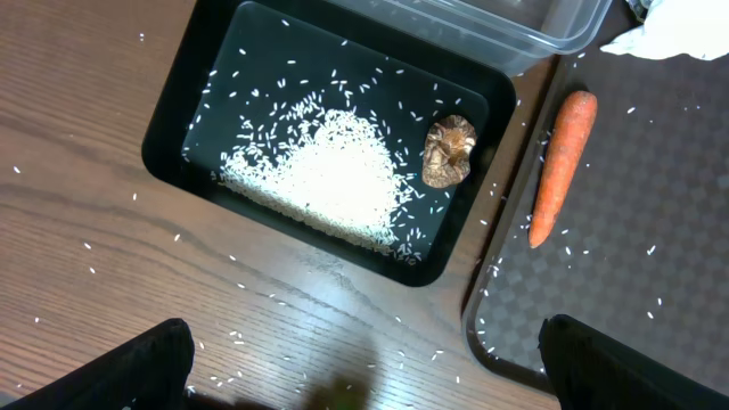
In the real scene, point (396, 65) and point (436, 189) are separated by 11.7 centimetres, point to point.
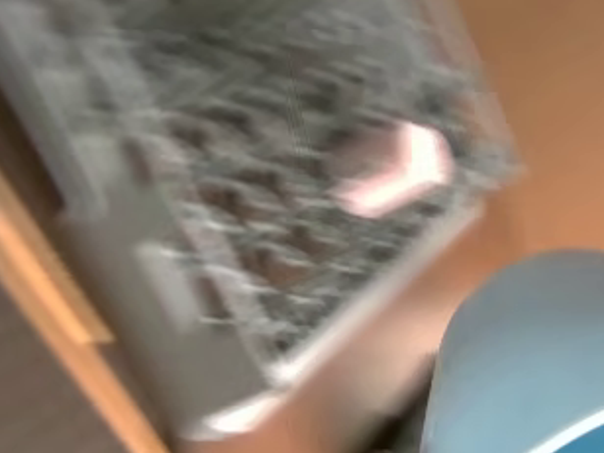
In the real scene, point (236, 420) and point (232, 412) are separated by 1.8 centimetres, point to point.
